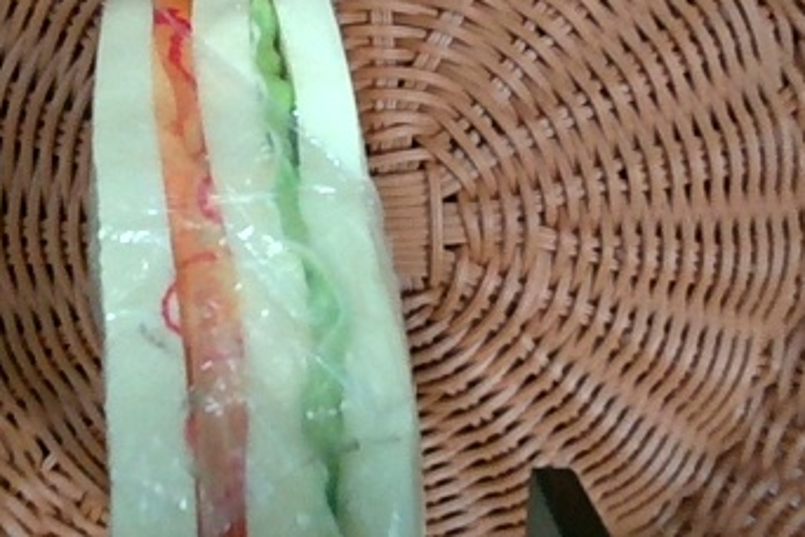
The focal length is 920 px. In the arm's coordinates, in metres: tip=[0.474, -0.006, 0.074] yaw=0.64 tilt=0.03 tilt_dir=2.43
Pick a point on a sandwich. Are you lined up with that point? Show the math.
Sandwich: at (243, 439)
Spot straight below the gripper: (265, 481)
Offset right in the picture ≈ -0.001 m
Offset up in the picture ≈ 0.019 m
Picture right, in the arm's axes = (cos(yaw), sin(yaw)) = (cos(0.64), sin(0.64)) = (0.802, 0.597)
Picture up, in the arm's axes = (-sin(yaw), cos(yaw)) = (-0.597, 0.802)
Move = offset right * picture right + offset up * picture up = -0.001 * (0.802, 0.597) + 0.019 * (-0.597, 0.802) = (-0.012, 0.015) m
Target = tip + move = (0.474, -0.006) + (-0.012, 0.015) = (0.462, 0.009) m
Distance to move = sqrt((-0.012)^2 + 0.015^2) = 0.019 m
Lined up (within 0.02 m)? 0.019 < 0.02, so yes
